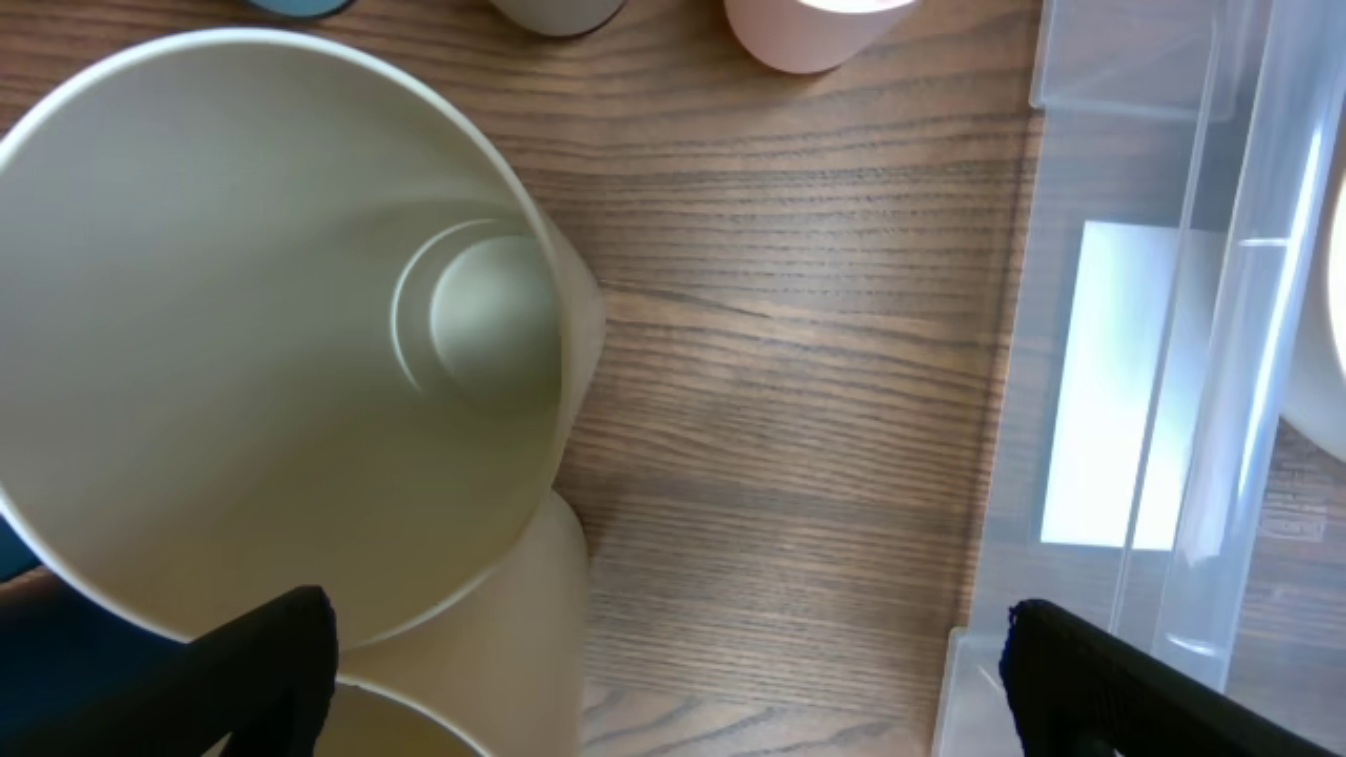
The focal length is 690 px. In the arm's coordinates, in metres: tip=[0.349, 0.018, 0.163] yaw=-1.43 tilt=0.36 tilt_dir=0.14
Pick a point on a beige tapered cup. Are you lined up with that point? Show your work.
Beige tapered cup: pixel (301, 305)
Where the gripper would land: (671, 425)
Offset right in the picture ≈ -0.100 m
Offset up in the picture ≈ 0.044 m
Picture right, in the arm's axes = (cos(yaw), sin(yaw)) = (cos(-1.43), sin(-1.43)) = (0.140, -0.990)
Picture up, in the arm's axes = (-sin(yaw), cos(yaw)) = (0.990, 0.140)
Move = offset right · picture right + offset up · picture up = -0.100 · (0.140, -0.990) + 0.044 · (0.990, 0.140) = (0.030, 0.105) m
Target = tip + move = (0.349, 0.018) + (0.030, 0.105) = (0.379, 0.123) m
Length of the move = √(0.030² + 0.105²) = 0.109 m
Lined up (within 0.02 m)? 0.109 ≥ 0.02, so no
